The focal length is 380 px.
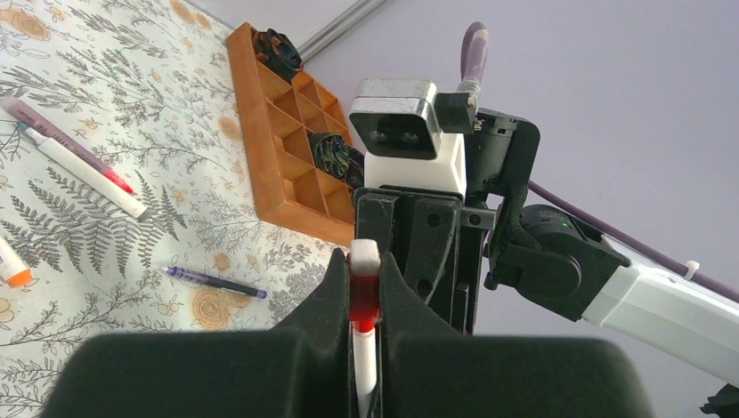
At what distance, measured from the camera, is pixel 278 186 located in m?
0.481

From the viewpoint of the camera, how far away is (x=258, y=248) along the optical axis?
1.511ft

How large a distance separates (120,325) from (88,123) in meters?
0.187

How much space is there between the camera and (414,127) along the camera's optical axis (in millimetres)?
189

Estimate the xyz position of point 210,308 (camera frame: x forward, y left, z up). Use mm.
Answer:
(364, 151, -94)

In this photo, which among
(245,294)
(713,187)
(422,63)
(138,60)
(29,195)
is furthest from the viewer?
(422,63)

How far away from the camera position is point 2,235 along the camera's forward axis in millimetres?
252

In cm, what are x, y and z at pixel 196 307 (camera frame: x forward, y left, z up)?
(35.0, 15.8, -9.0)

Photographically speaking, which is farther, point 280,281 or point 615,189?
point 615,189

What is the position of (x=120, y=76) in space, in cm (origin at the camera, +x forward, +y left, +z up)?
(40.3, 26.1, 14.0)

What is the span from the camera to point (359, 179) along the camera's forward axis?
2.165ft

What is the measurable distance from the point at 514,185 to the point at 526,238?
0.039m

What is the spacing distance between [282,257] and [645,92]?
616 mm

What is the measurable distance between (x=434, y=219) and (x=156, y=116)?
36.5 cm

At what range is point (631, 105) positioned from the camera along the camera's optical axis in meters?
0.609

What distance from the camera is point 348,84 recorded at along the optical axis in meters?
0.820

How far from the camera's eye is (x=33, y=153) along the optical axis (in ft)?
0.963

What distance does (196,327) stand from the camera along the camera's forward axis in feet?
1.116

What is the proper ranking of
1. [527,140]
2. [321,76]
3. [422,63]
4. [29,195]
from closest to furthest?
[527,140] < [29,195] < [422,63] < [321,76]

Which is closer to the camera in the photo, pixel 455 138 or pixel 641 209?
pixel 455 138

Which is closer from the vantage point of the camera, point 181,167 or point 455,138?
point 455,138

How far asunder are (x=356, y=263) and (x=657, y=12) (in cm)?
74.0

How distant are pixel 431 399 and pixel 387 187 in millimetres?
193
